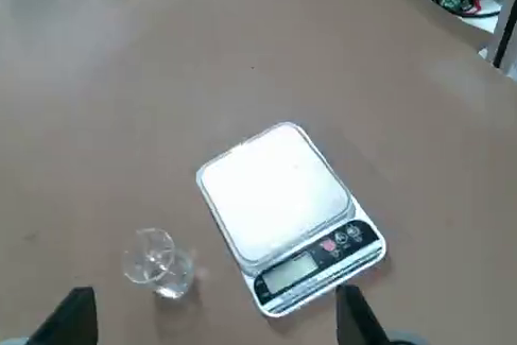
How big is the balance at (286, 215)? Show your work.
Physical size ≈ 19.8 cm
Edge pixels: (244, 142), (329, 288)
Size in pixels = √((329 - 244)² + (288 - 142)²) = 169 px
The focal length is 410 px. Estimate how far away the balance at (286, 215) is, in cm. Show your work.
Distance from the camera = focal length × physical size / size in pixels = 410 × 19.8 / 169 = 48.0 cm
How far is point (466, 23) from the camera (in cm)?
58.9
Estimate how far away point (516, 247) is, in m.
0.411
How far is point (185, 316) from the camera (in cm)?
45.0
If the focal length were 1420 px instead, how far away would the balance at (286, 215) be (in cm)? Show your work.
Distance from the camera = focal length × physical size / size in pixels = 1420 × 19.8 / 169 = 166.4 cm
